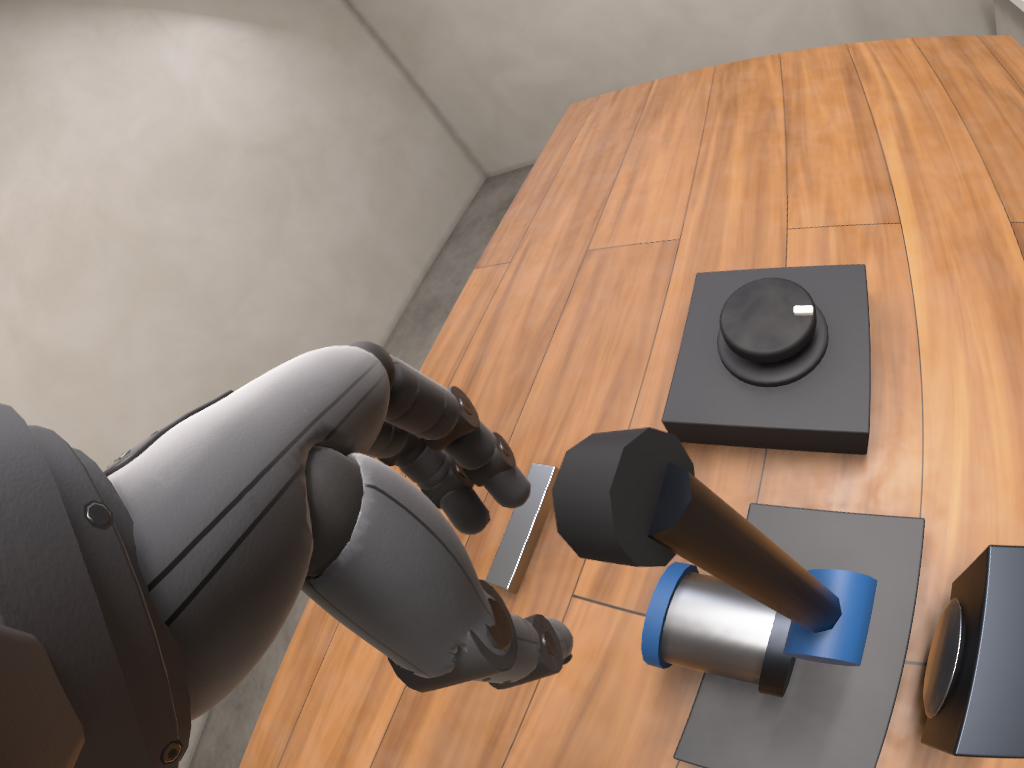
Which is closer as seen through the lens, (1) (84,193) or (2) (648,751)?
(2) (648,751)

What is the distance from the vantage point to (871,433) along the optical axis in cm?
34.4

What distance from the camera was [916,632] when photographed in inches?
9.59

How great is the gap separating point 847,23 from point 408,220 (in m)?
2.350

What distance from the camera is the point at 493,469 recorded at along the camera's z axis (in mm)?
184

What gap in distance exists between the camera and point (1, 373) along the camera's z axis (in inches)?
43.77

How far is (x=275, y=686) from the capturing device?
53.2cm

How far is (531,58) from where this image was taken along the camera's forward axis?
216.0 centimetres

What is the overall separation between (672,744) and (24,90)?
2486 millimetres

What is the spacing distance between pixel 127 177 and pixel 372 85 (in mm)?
1396

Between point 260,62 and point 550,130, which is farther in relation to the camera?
point 550,130

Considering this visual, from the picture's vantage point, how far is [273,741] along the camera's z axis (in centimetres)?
47.9

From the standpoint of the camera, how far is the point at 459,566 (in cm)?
9.4

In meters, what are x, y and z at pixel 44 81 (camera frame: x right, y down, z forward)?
(-1.780, -1.152, 1.069)

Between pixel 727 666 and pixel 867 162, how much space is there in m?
0.607

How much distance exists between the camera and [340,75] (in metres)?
2.151

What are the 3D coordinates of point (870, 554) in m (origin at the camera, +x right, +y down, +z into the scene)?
(0.248, 0.118, 0.274)

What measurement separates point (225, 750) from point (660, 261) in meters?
2.359

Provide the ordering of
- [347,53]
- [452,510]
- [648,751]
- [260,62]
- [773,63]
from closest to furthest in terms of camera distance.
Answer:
[452,510] < [648,751] < [773,63] < [260,62] < [347,53]

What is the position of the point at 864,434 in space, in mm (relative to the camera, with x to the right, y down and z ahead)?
(267, 38, 316)

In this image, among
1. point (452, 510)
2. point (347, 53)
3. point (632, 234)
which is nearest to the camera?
point (452, 510)

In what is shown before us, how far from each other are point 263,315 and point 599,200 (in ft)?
5.626

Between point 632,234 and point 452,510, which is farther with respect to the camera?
point 632,234
